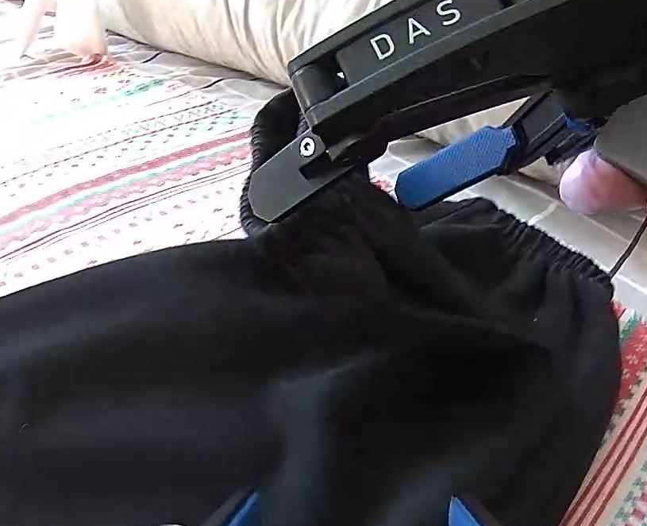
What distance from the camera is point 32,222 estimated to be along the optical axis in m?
0.336

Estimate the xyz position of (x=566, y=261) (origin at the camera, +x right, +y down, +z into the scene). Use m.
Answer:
(0.134, -0.004, 0.312)

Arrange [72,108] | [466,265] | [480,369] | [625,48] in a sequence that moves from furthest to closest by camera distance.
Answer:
[72,108] > [466,265] > [480,369] > [625,48]

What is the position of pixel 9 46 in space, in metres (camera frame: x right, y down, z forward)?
(-0.437, -0.321, 0.713)

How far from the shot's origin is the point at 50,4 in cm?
62.1

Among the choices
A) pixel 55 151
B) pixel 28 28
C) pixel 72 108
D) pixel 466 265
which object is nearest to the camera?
pixel 466 265

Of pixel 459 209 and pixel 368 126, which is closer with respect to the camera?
pixel 368 126

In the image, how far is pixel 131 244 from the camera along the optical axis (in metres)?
0.325

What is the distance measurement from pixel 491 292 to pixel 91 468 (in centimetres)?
20.7

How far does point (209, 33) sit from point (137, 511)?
1.658ft

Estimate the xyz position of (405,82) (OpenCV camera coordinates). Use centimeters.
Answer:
(1.7, -3.9, 12.1)

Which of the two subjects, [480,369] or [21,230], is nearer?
[480,369]

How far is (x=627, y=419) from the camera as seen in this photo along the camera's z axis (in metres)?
0.247

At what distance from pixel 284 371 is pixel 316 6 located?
0.353 m

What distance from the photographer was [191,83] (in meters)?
0.571

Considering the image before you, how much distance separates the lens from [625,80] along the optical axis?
13.2 cm

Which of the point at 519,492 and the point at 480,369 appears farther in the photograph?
the point at 480,369

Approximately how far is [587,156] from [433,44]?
0.066 meters

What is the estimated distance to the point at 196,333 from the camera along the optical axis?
0.236 meters

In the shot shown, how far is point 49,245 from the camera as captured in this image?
31.8cm

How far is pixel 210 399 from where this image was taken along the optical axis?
0.718 ft

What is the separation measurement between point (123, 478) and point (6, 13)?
1.083m

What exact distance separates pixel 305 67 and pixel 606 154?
8.4cm
